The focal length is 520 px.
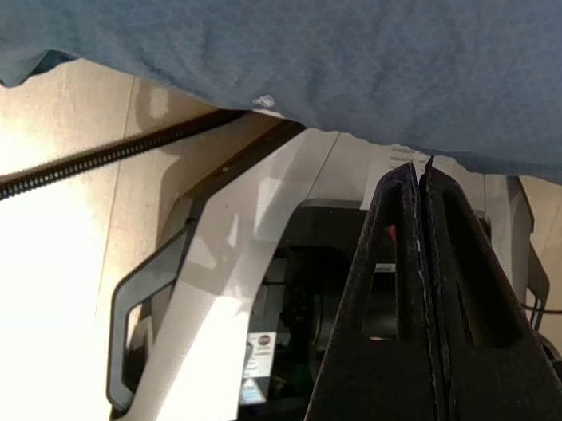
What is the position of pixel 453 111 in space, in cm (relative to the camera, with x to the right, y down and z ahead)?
(9.4, -5.4, 27.0)

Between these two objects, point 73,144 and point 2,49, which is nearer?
point 2,49

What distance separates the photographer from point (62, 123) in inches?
27.86

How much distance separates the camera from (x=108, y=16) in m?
0.214

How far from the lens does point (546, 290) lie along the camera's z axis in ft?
2.356

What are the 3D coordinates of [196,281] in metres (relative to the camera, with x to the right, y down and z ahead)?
(-0.084, 0.074, 0.566)

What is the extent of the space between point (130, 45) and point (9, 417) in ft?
2.468

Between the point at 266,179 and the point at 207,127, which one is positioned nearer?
the point at 266,179

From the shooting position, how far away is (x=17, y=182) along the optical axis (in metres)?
0.706

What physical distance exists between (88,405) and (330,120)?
69.4 centimetres

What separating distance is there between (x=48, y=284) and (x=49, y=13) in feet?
2.024

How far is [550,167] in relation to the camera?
336 millimetres

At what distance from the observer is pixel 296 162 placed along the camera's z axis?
1.776 ft

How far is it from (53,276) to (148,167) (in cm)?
19.4

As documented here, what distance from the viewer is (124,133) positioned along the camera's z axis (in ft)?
2.387

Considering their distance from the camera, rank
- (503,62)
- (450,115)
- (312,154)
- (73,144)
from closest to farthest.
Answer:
(503,62), (450,115), (312,154), (73,144)

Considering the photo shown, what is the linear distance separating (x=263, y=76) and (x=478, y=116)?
0.379ft

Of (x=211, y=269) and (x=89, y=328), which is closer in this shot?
(x=211, y=269)

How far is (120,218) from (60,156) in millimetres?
109

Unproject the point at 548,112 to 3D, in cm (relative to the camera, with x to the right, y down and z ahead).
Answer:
(14.0, -5.2, 25.3)

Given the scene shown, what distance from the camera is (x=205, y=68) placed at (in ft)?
0.835

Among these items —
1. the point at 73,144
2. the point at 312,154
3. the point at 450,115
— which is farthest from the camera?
the point at 73,144

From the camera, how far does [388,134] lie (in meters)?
0.334
